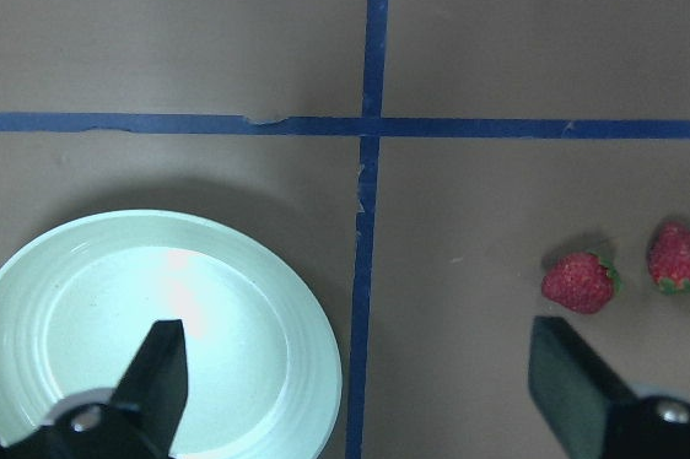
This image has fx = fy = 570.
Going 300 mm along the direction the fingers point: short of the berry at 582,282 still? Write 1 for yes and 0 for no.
0

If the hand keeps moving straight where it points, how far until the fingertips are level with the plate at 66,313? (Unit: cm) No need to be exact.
14

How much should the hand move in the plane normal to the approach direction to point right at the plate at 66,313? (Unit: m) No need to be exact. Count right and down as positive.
-0.15, 0.06

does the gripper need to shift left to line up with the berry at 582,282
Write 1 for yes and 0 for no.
0

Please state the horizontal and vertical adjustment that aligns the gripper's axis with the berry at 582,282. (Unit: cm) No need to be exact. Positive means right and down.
12, 3

